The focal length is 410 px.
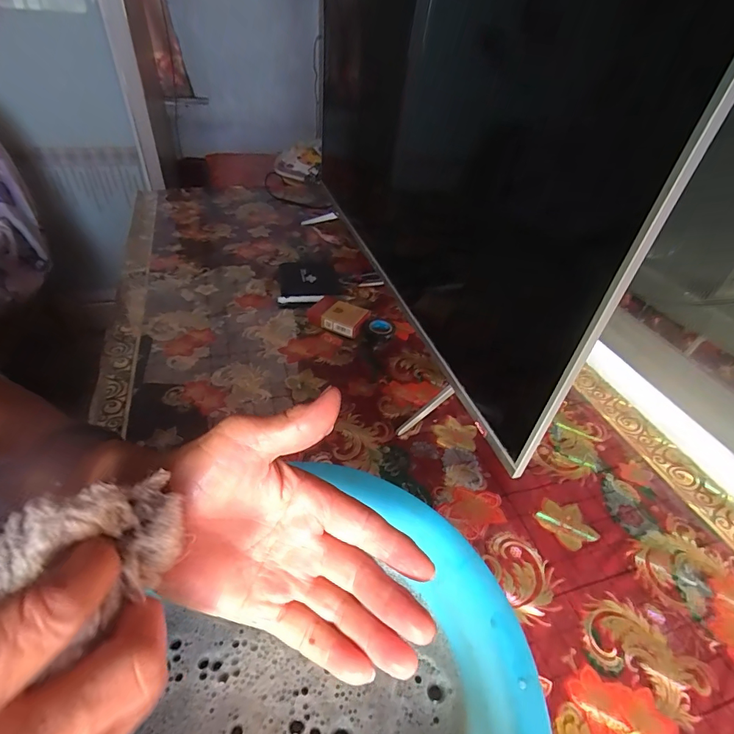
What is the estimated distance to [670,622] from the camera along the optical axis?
36.6 cm

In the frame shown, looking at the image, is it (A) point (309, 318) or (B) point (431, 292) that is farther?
(B) point (431, 292)

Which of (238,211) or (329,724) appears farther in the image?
(238,211)

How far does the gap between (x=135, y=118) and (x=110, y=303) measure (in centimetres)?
68.0

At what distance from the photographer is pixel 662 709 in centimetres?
31.8

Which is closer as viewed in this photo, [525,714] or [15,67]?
[525,714]

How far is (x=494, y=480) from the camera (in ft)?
1.52

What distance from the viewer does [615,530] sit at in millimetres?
433

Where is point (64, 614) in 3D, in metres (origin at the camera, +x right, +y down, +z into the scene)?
(-0.106, 0.086, 0.143)

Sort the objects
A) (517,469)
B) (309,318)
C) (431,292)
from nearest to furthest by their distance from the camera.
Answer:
(517,469) → (309,318) → (431,292)

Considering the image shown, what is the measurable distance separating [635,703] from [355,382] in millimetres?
426

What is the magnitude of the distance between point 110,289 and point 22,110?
0.61 metres

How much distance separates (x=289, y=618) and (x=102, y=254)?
1.76m

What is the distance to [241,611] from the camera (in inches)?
8.86

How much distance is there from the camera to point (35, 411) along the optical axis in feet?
0.95

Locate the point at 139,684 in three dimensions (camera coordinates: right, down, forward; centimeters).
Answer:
(-8.6, 12.0, 15.4)

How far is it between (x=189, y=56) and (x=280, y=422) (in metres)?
2.23

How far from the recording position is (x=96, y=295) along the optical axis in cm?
162.4

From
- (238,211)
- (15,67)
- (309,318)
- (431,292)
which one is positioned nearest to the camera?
(309,318)

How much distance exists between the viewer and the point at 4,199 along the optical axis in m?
1.21

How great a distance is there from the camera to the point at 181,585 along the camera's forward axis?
0.22m

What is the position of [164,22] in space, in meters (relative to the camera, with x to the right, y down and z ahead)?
(-0.813, -1.383, 1.639)

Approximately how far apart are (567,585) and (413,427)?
22.7 cm
